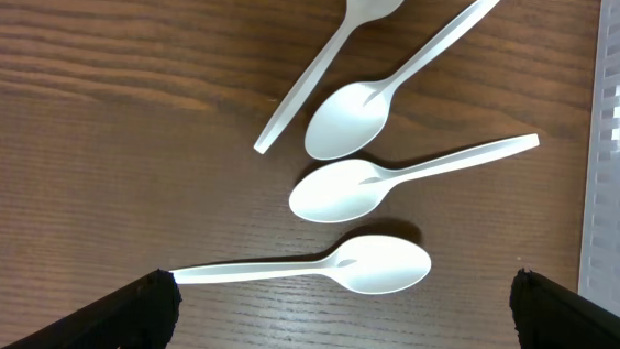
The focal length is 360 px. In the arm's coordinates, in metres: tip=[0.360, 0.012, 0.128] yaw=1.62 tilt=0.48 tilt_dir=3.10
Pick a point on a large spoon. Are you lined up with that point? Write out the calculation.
Large spoon: at (376, 264)
Going straight down, the gripper lands at: (329, 223)
Gap right in the image ≈ 0.030 m
Gap up in the image ≈ -0.025 m
Image right, in the arm's axes = (cos(yaw), sin(yaw)) = (cos(1.62), sin(1.62)) = (-0.049, 0.999)
Image up, in the arm's axes = (-sin(yaw), cos(yaw)) = (-0.999, -0.049)
Move = gap right * image right + gap up * image up = 0.030 * (-0.049, 0.999) + (-0.025) * (-0.999, -0.049) = (0.024, 0.031) m
New position = tip + move = (0.360, 0.012) + (0.024, 0.031) = (0.384, 0.043) m
Distance to move = sqrt(0.024^2 + 0.031^2) = 0.039 m
Lined up (within 0.02 m)? 0.039 >= 0.02, so no
